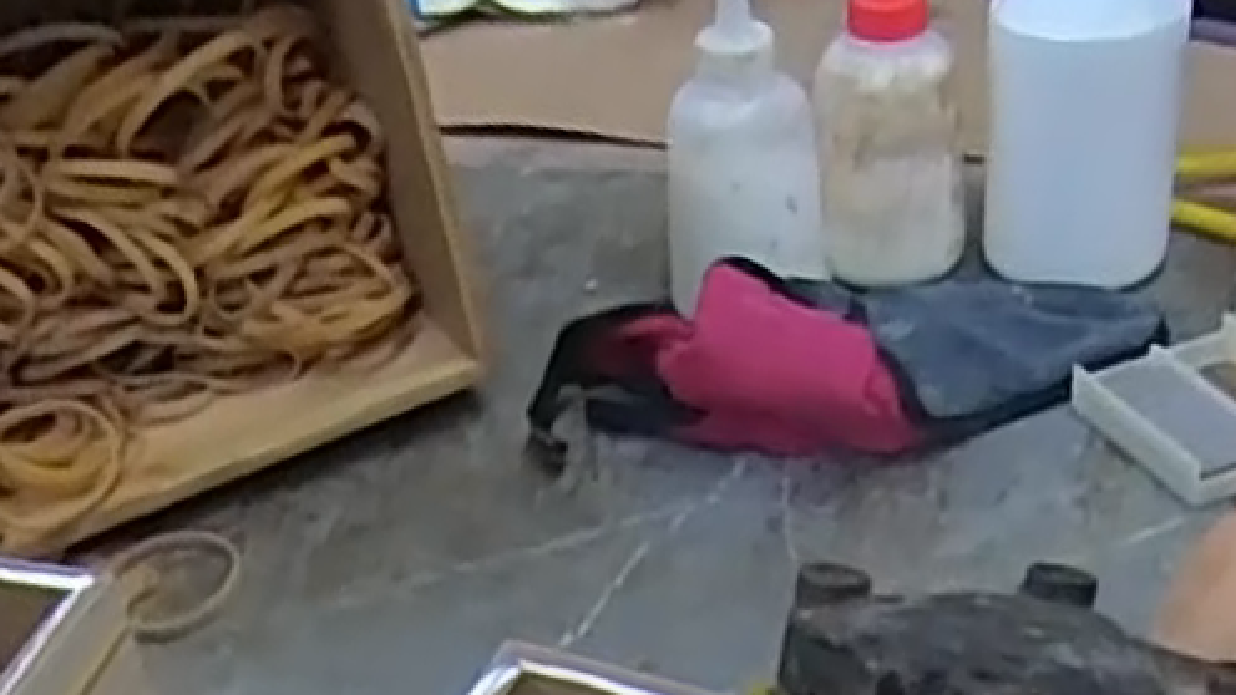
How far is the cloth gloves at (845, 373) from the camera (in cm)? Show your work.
Edges: (549, 354), (1165, 338)
Real size: about 22.4 cm
Apparent size = sqrt((1165 - 549)^2 + (354 - 338)^2) = 616 px
Focal length: about 1660 px
Distance from the camera = focal length * real size / apparent size = 1660 * 22.4 / 616 = 60.4 cm
